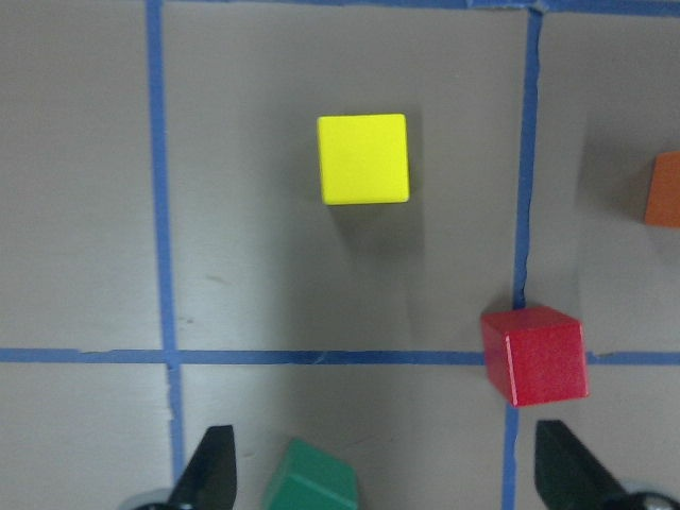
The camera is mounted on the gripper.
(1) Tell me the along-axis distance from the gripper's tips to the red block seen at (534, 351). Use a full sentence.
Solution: Projected onto the approach axis, the distance from the fingertips to the red block seen at (534, 351) comes to 136 millimeters.
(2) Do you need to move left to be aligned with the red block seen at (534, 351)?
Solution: no
